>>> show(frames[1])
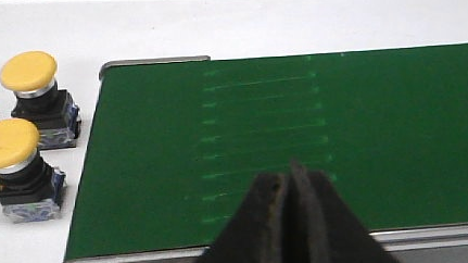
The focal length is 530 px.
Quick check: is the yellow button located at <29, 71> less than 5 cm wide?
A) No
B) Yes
B
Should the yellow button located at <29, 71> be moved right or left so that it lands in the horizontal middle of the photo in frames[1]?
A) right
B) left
A
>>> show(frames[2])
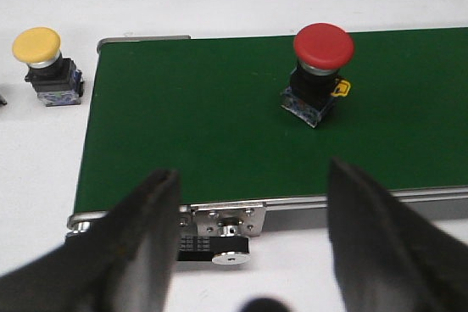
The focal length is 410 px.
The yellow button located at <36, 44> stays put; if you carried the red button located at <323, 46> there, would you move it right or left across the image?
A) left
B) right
A
